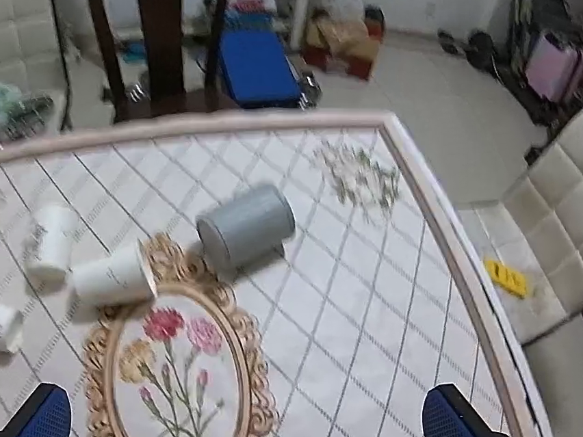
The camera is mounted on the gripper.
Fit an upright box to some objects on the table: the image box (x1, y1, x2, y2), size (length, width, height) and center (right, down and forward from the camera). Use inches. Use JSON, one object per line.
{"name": "white paper cup", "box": [72, 243, 157, 306], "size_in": [3.7, 1.9, 2.7], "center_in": [-8.0, 2.9, 17.8]}
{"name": "white paper cup", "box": [25, 204, 75, 283], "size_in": [3.4, 2.0, 2.4], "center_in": [-11.7, 1.2, 18.6]}
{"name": "gray cylindrical container", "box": [196, 184, 296, 268], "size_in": [4.2, 2.6, 3.1], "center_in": [-2.2, 1.0, 20.3]}

